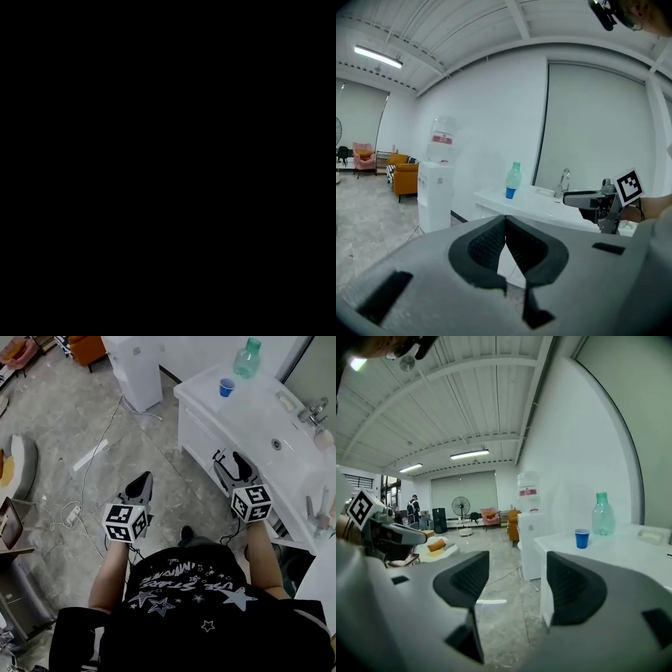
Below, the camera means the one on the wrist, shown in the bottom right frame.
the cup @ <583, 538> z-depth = 1.1ft
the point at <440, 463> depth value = 12.5ft
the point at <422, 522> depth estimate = 12.8ft
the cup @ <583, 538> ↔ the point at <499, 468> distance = 14.2ft
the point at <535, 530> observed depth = 3.4ft
